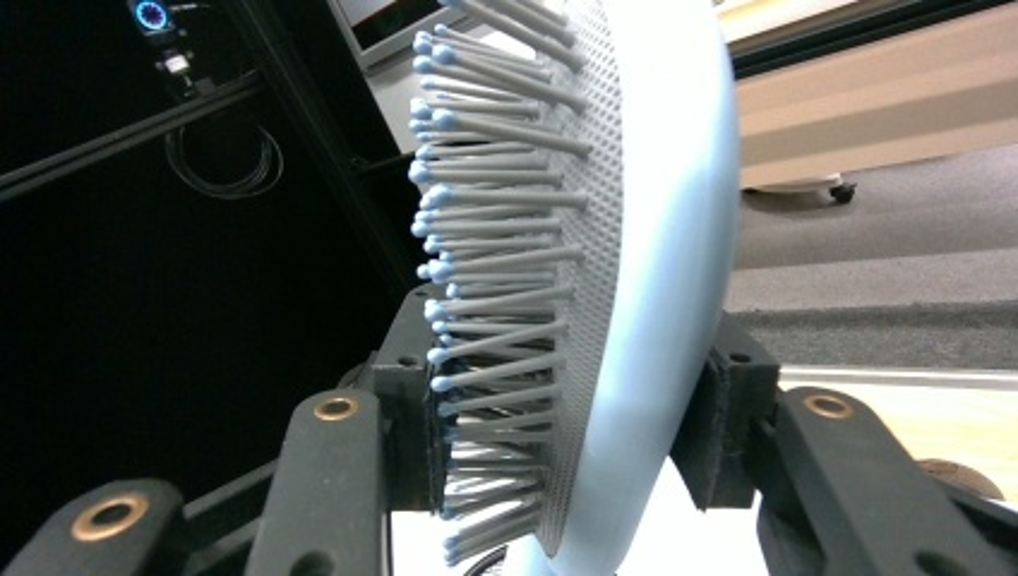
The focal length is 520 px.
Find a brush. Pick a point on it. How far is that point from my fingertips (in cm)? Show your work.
Where the fingertips would meet: pixel (548, 317), depth ≈ 11.2 cm
Brush: pixel (575, 171), depth ≈ 7.8 cm
Forward = object depth − fingertip depth = 7.8 − 11.2 = -3.4 cm
Right of the fingertips ≈ 0.1 cm
Down from the fingertips ≈ -2.4 cm
Straight-line distance = √(forward² + right² + down²) = √((-3.4)² + 0.1² + (-2.4)²) = 4.2 cm
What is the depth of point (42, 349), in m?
1.045
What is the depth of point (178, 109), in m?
1.191
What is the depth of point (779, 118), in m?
1.157
